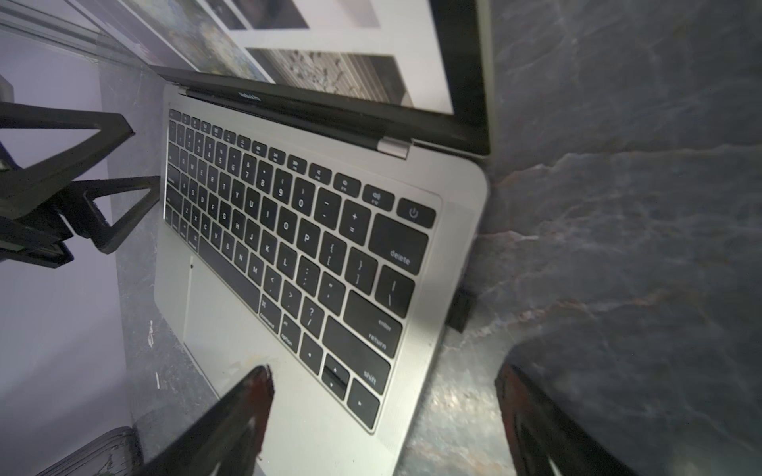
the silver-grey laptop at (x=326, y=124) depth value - 0.134 m
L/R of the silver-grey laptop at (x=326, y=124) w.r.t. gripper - left
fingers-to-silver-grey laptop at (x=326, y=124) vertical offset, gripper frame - 0.073 m up
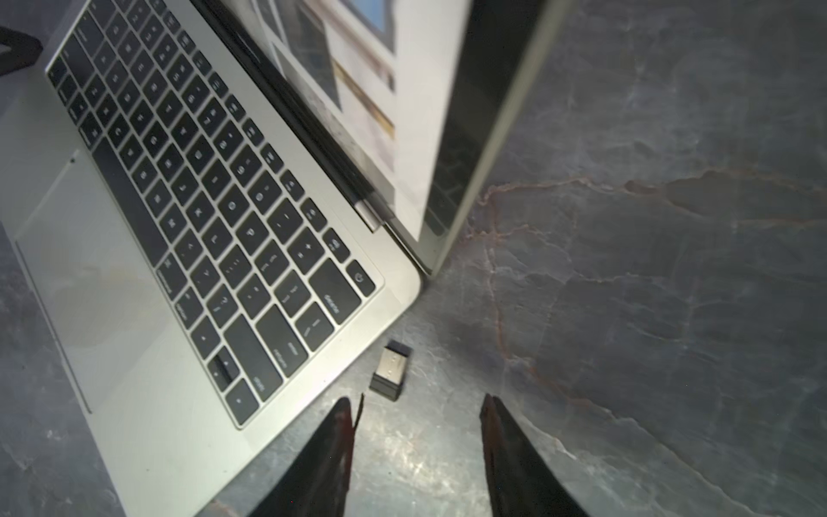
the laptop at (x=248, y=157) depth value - 0.154 m
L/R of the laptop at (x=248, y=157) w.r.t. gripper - left
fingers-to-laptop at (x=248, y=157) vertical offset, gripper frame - 0.061 m up
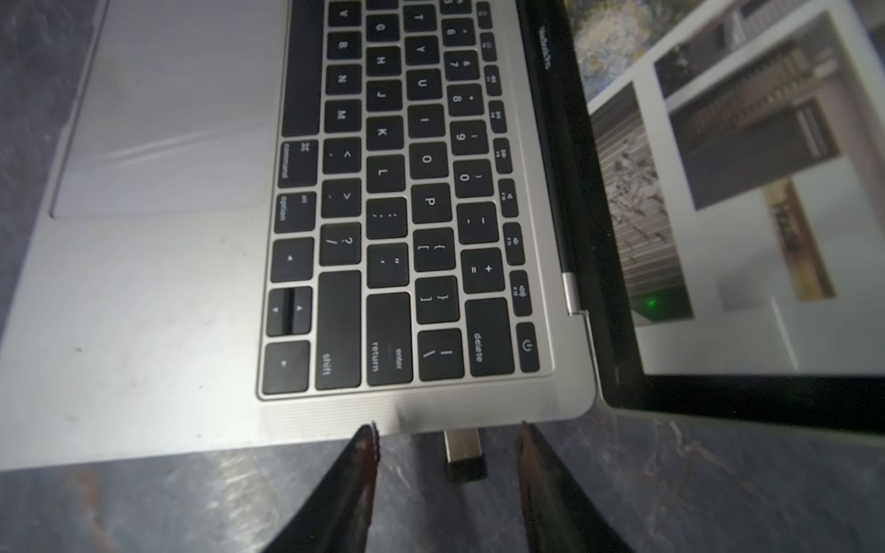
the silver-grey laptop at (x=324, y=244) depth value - 0.123 m
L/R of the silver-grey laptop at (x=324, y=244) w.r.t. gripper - left
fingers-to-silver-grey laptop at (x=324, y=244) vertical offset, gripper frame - 0.041 m up
